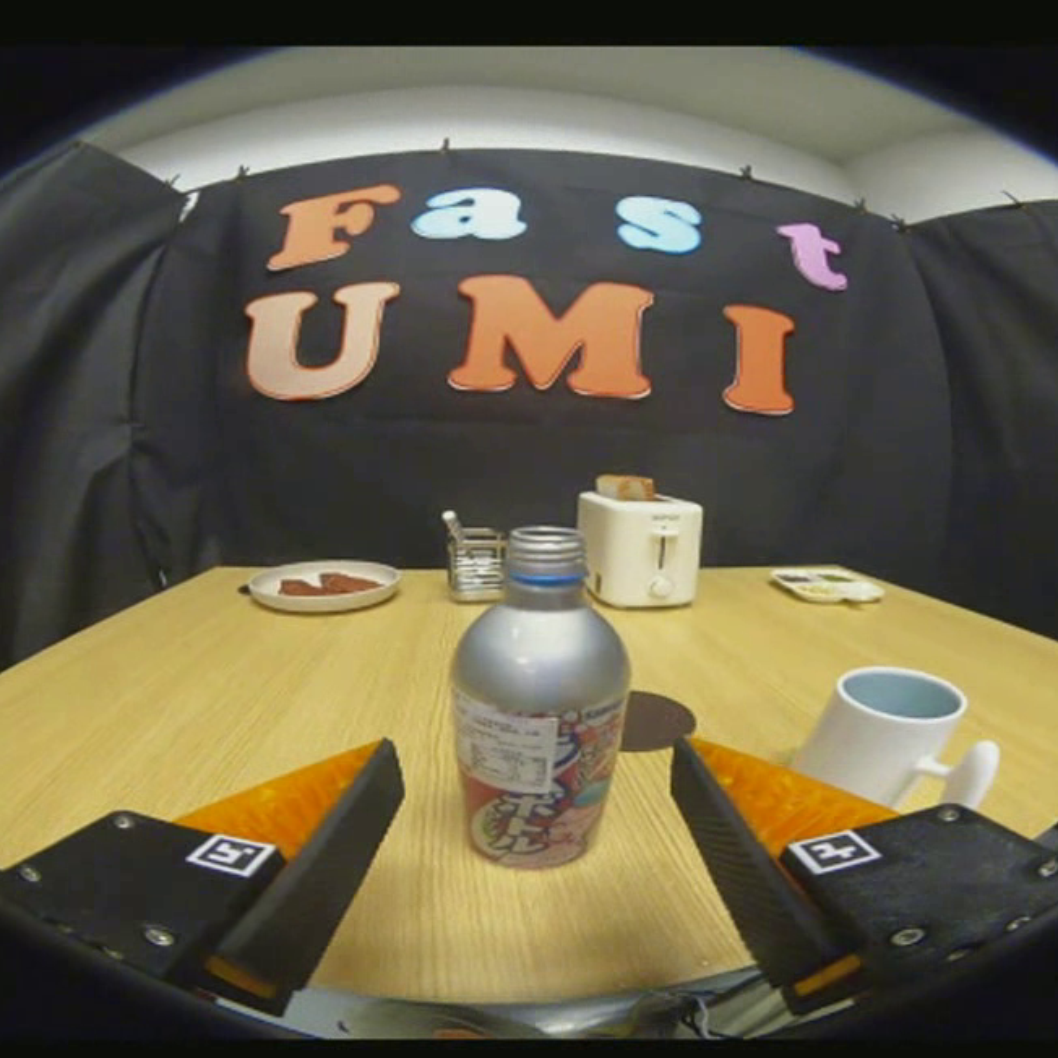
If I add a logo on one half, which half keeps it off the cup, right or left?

left

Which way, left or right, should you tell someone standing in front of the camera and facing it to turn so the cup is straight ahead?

left

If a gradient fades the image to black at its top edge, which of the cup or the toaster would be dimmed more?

the toaster

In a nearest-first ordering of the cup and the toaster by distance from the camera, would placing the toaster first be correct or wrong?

wrong

